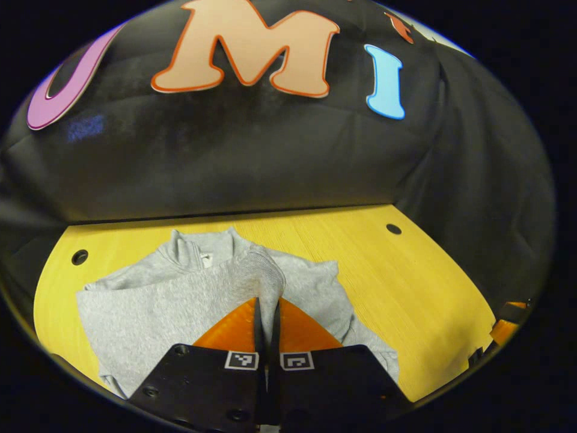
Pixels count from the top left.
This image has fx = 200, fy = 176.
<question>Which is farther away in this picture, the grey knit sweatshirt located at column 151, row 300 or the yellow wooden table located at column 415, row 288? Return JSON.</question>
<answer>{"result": "yellow wooden table"}</answer>
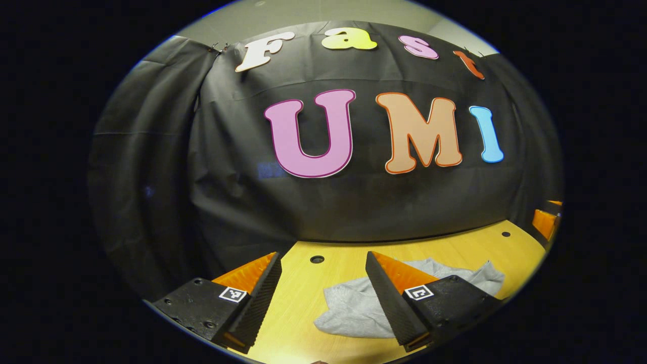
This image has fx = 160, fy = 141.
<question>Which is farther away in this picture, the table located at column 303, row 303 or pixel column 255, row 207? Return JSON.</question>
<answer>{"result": "pixel column 255, row 207"}</answer>
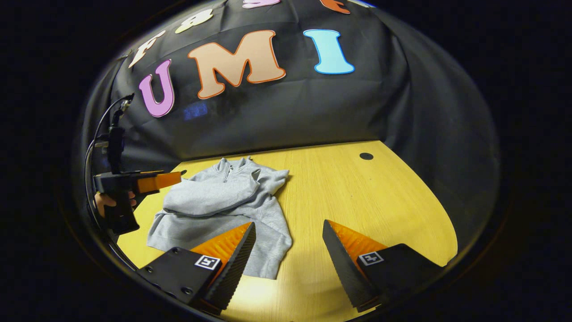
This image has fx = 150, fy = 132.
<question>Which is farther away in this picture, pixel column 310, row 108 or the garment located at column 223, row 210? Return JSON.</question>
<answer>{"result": "pixel column 310, row 108"}</answer>
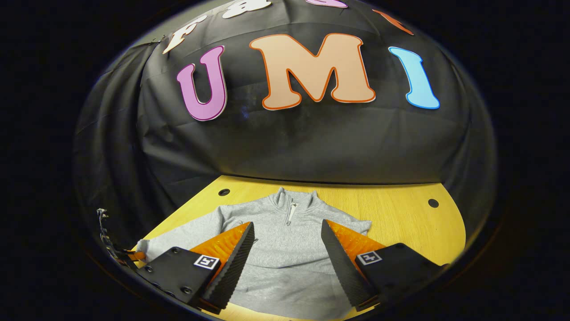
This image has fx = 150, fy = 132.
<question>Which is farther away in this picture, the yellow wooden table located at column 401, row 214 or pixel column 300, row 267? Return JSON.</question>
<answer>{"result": "yellow wooden table located at column 401, row 214"}</answer>
